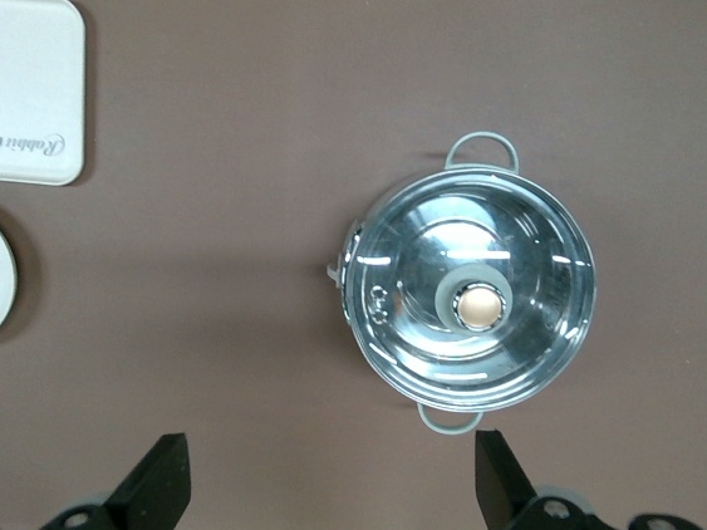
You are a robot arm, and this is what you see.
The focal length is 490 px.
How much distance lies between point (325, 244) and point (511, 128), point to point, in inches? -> roughly 10.3 inches
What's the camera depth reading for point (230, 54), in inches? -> roughly 22.7 inches
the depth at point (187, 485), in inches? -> roughly 6.0 inches
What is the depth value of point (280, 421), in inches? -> roughly 25.0 inches
